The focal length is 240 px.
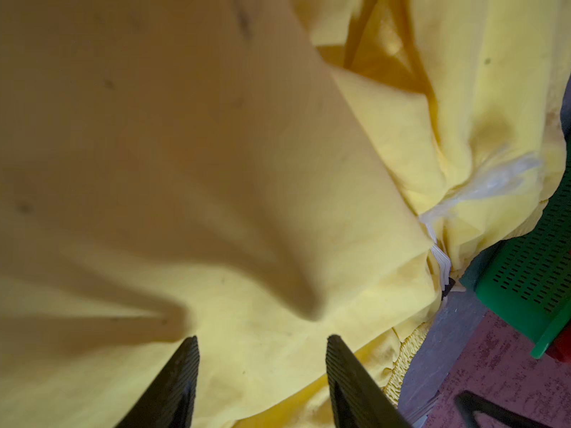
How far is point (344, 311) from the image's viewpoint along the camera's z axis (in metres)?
0.15

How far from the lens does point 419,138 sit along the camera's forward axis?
0.10 m

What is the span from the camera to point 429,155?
10.2 centimetres

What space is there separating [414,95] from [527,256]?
1.448ft

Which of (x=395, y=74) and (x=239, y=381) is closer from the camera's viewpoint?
(x=395, y=74)

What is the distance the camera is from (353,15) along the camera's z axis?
0.272 feet

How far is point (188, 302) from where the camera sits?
0.10 meters

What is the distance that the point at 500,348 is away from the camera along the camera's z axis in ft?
2.13

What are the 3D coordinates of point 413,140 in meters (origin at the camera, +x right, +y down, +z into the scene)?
(0.047, -0.026, 0.096)

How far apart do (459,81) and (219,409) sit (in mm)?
176

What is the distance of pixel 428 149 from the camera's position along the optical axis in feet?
0.33

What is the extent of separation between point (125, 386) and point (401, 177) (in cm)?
13.6

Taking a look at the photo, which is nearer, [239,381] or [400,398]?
[239,381]

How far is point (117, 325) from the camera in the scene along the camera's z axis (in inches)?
3.29

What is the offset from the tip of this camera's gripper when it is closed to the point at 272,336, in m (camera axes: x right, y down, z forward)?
(0.003, 0.006, 0.025)

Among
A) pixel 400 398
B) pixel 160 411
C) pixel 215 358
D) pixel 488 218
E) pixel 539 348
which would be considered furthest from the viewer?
pixel 400 398

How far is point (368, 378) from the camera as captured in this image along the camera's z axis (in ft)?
0.24

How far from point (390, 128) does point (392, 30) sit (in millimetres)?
30

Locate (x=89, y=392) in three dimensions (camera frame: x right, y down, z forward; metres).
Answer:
(-0.072, 0.061, 0.082)

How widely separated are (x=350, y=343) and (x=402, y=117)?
13.4cm

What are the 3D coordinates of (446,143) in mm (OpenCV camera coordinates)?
(67, -28, 108)

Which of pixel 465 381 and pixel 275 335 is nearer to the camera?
pixel 275 335

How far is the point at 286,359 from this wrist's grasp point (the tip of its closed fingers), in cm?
4.7

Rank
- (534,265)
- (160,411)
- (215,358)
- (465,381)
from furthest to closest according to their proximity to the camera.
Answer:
(465,381)
(534,265)
(215,358)
(160,411)

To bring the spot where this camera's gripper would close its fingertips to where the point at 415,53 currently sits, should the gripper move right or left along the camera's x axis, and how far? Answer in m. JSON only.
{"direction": "right", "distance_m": 0.055}

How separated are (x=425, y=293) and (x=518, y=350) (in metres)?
0.70

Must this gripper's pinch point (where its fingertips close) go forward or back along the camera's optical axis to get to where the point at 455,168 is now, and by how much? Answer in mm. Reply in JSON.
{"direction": "forward", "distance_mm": 26}
